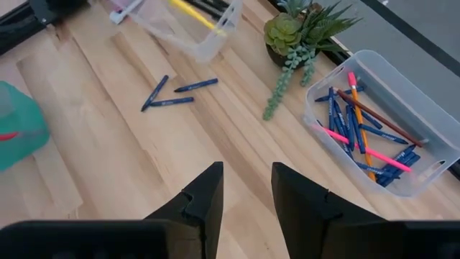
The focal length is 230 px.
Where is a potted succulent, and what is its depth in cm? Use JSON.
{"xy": [297, 32], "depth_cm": 38.9}
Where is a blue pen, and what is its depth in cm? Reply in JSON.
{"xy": [198, 85], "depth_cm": 45.5}
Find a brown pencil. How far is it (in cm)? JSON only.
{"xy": [341, 93], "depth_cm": 40.2}
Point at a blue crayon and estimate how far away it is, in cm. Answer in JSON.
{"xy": [387, 136], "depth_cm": 38.9}
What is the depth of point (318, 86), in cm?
36.9
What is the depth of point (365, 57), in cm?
36.7
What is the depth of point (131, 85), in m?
0.473
